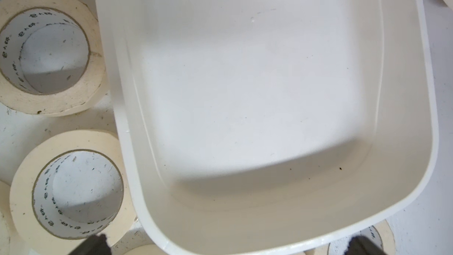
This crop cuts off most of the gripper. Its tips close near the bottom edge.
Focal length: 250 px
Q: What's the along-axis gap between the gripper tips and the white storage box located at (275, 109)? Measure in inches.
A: Estimated 8.8 in.
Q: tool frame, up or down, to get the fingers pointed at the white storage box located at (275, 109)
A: It's down.
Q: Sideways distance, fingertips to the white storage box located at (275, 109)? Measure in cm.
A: 6.1 cm to the right, approximately.
